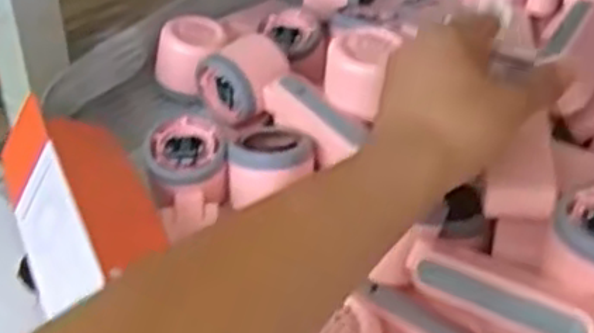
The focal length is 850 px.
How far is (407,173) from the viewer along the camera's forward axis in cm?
37.5

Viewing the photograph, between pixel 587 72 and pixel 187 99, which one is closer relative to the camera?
pixel 587 72

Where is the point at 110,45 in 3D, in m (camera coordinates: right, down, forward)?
(-0.147, -0.095, 0.664)

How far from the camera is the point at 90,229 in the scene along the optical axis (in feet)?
1.563

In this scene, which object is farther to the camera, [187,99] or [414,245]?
[187,99]

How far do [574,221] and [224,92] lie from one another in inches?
10.99

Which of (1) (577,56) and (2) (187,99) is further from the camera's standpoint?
(2) (187,99)

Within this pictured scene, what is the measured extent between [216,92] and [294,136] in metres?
0.087

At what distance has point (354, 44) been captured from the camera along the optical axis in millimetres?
579

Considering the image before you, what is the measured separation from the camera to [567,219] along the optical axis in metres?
0.449

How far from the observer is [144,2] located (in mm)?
700

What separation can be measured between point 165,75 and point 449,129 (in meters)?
0.341

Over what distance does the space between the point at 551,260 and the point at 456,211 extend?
0.206 ft

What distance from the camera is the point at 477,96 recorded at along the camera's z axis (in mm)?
418

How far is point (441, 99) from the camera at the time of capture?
0.414m

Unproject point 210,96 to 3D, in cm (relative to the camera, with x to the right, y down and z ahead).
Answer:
(-6.5, -5.3, 63.8)

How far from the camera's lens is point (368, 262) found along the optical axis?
36.8cm

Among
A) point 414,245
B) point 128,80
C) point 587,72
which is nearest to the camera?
point 414,245

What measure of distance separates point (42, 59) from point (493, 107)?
0.335 metres

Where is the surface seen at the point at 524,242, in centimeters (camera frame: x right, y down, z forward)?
(13.6, 4.5, 51.8)

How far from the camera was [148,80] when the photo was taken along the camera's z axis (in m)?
0.696

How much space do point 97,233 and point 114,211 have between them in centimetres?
3.6

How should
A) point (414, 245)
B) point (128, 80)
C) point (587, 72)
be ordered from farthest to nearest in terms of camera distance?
1. point (128, 80)
2. point (587, 72)
3. point (414, 245)
